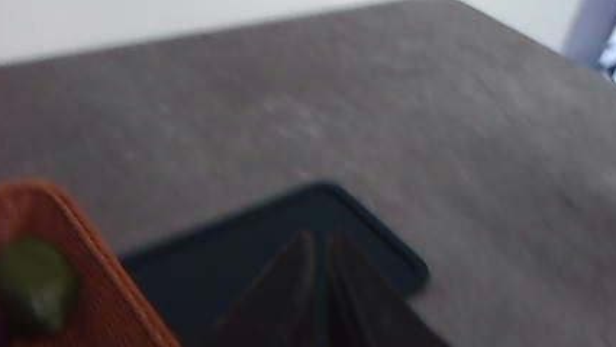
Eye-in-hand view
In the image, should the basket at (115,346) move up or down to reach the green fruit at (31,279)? up
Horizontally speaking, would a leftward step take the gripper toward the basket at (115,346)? yes
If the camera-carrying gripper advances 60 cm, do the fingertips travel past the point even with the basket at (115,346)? yes
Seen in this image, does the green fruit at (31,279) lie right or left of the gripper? left
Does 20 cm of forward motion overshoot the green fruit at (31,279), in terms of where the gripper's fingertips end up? no
